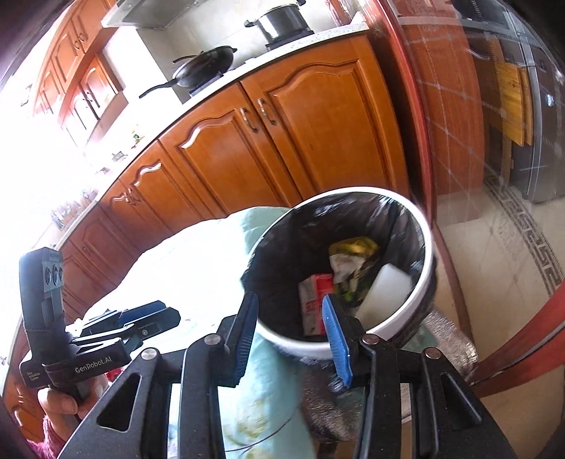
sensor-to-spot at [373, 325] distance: 0.227 metres
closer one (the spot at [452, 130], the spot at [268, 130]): The spot at [452, 130]
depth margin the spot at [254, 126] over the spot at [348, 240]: 0.415 metres
